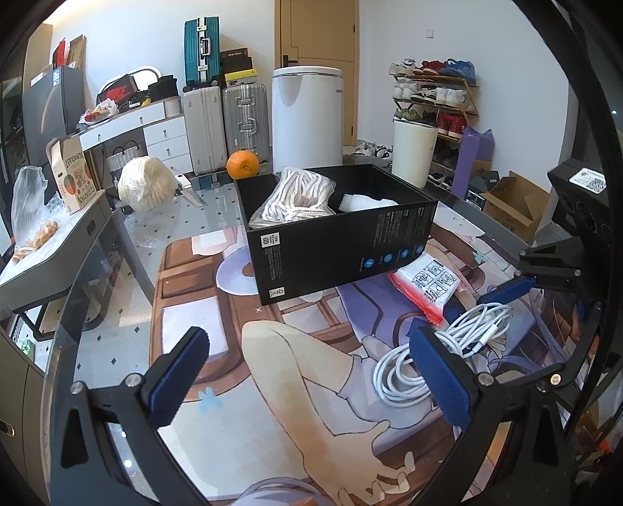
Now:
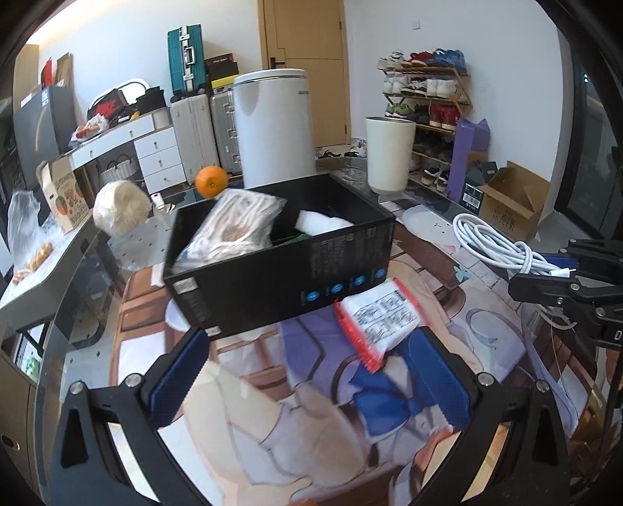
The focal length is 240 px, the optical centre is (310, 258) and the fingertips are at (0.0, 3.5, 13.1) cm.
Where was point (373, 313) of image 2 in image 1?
[426, 278]
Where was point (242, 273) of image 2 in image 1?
[318, 234]
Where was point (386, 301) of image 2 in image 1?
[431, 268]
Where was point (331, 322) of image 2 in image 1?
[383, 287]
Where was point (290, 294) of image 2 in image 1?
[353, 259]
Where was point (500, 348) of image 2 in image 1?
[516, 316]
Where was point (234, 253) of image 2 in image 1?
[308, 218]
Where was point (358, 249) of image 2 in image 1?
[409, 224]
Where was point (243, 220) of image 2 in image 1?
[309, 192]
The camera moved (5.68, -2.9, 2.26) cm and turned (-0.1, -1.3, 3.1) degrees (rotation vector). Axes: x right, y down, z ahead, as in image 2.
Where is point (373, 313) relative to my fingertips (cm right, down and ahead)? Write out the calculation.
In image 1: (426, 278)
Lens distortion: too large to triangulate
Depth by eye ≈ 16.7 cm
Right of the camera ≈ 4.6 cm
Down from the camera ≈ 4.0 cm
Offset = (right, down, depth) − fingertips = (4.6, 4.0, 16.7) − (0.0, 3.5, 13.1) = (4.6, 0.5, 3.6) cm
Between the fingers? no
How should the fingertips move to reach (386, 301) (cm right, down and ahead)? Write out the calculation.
In image 1: (431, 268)
Lens distortion: too large to triangulate
Depth by eye ≈ 17.4 cm
Right of the camera ≈ 5.8 cm
Down from the camera ≈ 3.3 cm
Offset = (right, down, depth) − fingertips = (5.8, 3.3, 17.4) − (0.0, 3.5, 13.1) = (5.8, -0.2, 4.3) cm
Between the fingers? no
